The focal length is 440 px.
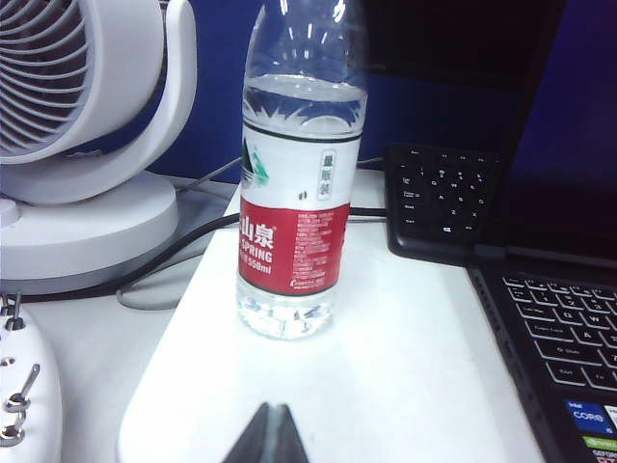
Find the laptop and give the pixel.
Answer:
(564, 341)

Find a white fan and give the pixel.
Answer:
(87,124)

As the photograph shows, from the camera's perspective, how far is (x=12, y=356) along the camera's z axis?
23.7cm

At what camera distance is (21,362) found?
0.234 metres

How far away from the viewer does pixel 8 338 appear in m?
0.249

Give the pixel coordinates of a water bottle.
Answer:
(300, 164)
